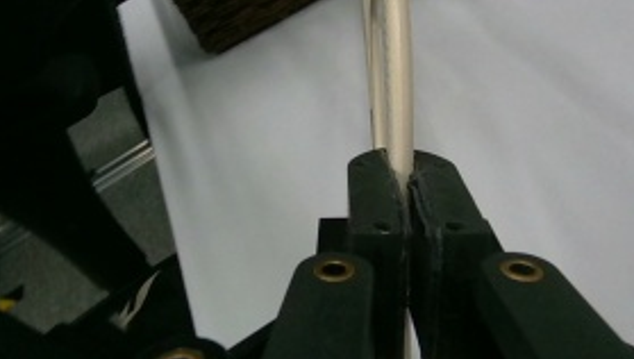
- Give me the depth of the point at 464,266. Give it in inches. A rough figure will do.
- Roughly 3 in.
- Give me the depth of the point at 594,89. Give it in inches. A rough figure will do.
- Roughly 9 in.
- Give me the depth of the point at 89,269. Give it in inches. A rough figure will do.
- Roughly 22 in.
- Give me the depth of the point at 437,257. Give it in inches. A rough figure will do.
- Roughly 3 in.
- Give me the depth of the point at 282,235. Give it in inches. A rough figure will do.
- Roughly 10 in.
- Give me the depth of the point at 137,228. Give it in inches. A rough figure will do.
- Roughly 55 in.
